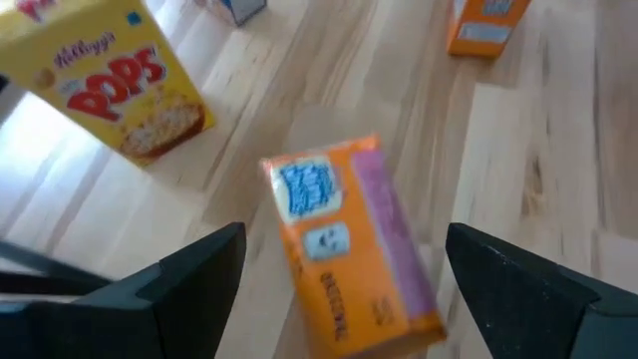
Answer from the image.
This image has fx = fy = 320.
the orange box located at [349, 248] camera depth - 4 inches
